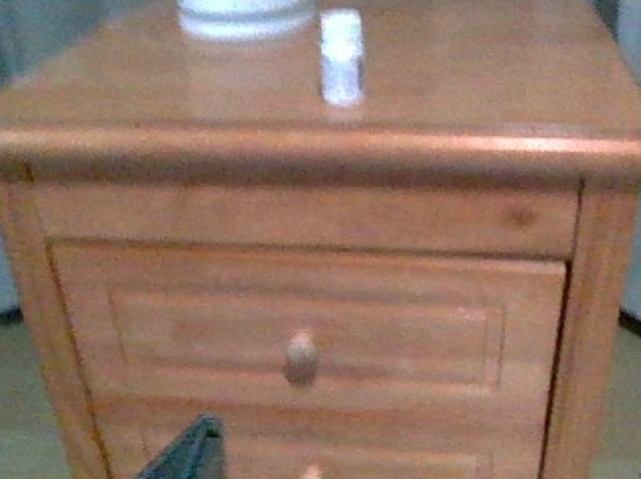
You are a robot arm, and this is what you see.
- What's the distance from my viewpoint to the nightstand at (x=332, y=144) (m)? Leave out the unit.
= 0.506
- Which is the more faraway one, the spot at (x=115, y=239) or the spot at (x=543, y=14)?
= spot at (x=543, y=14)
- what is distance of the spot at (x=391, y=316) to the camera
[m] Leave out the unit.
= 0.582
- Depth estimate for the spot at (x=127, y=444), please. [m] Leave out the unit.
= 0.694
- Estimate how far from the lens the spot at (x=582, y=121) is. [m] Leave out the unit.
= 0.503
